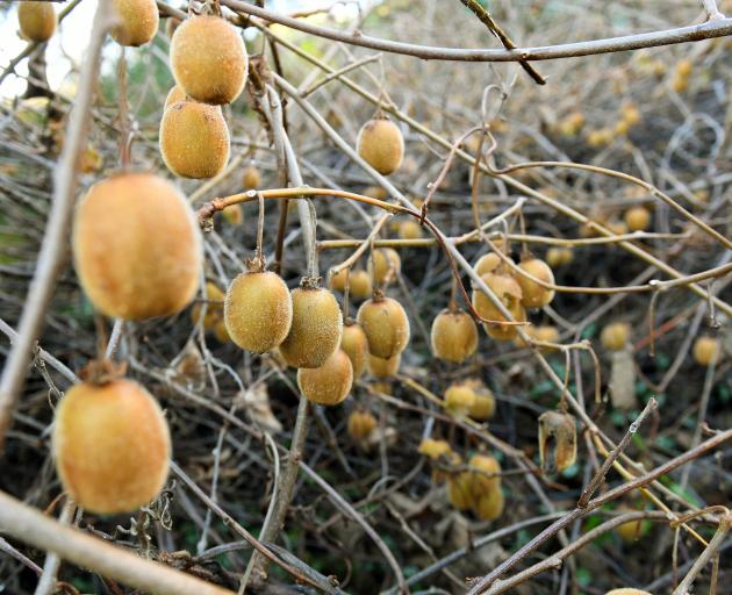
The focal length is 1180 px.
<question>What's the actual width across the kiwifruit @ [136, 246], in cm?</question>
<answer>About 4.4cm.</answer>
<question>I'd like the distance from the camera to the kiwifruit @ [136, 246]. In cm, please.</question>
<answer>About 39.7cm.</answer>
